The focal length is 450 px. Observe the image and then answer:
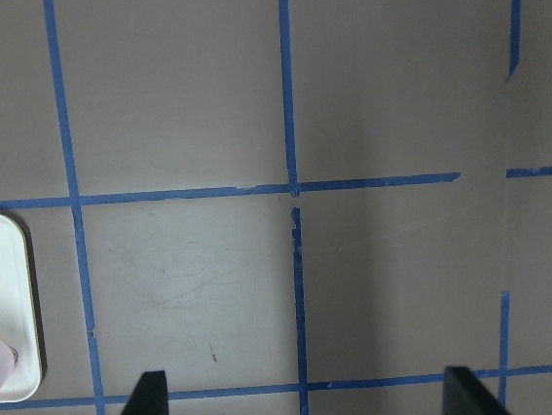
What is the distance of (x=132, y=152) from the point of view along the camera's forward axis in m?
0.485

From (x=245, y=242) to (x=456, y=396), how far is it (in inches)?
15.05

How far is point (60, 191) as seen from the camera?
0.487 m

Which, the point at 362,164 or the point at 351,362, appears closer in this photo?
the point at 362,164

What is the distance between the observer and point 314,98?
486mm

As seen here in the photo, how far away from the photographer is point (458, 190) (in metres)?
0.510

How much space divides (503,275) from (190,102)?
1.332ft

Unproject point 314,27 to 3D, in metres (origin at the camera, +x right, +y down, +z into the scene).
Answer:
(0.040, -0.187, 0.475)

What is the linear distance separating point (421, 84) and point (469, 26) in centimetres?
7.7

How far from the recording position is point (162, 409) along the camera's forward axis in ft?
0.449

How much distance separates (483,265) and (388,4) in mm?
308

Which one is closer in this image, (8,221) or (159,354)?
(8,221)

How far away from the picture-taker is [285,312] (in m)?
0.521

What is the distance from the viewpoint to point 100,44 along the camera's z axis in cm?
46.7

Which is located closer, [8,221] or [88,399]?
[8,221]

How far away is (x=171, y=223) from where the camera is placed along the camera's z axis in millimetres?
499

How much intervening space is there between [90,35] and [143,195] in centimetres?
17.3

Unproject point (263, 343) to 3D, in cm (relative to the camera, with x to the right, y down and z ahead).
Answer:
(-1.5, 15.9, 52.6)

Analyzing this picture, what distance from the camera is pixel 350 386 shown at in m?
0.540

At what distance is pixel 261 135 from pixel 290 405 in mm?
322

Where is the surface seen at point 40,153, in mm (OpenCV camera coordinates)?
(-253, -58, 480)
